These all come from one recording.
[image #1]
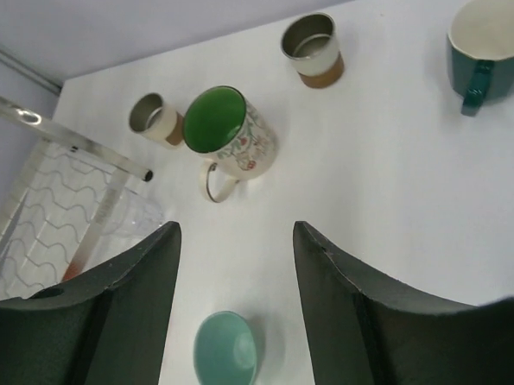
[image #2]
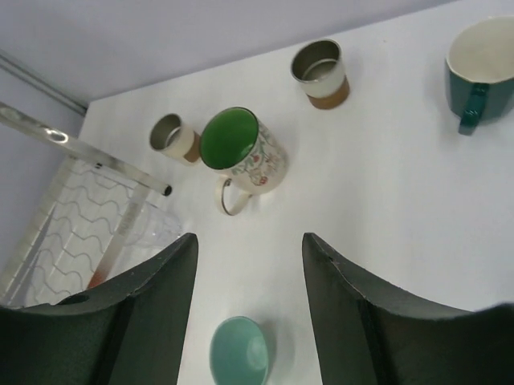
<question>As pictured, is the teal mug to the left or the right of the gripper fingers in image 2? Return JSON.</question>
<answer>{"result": "right"}</answer>
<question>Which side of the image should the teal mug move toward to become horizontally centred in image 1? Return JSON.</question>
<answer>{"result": "left"}</answer>
